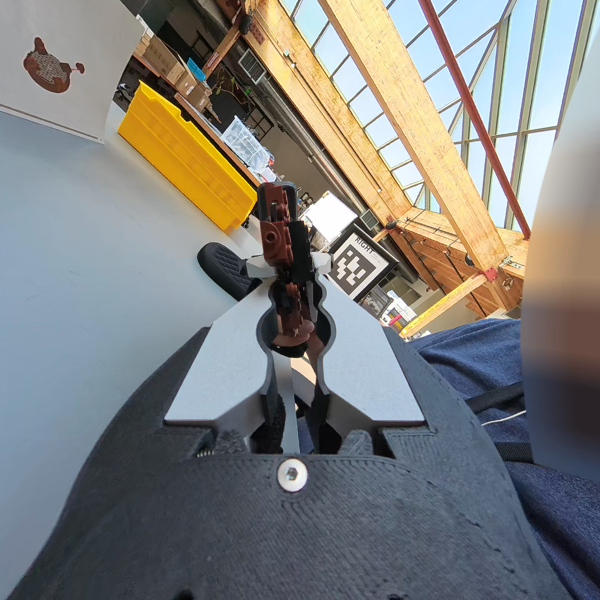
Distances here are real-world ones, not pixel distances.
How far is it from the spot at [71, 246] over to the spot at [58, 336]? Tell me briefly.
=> approx 101 millimeters
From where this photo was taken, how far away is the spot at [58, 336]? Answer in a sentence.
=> Its depth is about 162 millimeters.
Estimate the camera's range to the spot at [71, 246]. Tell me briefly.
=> Estimated at 220 millimeters.
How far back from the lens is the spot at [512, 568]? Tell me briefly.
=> Around 39 millimeters.
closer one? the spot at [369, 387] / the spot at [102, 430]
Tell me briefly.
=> The spot at [369, 387], I think.
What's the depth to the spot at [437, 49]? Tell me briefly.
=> Roughly 4852 millimeters.
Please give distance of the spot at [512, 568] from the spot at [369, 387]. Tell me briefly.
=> 39 millimeters
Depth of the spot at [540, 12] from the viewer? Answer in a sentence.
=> I'd say 4144 millimeters.
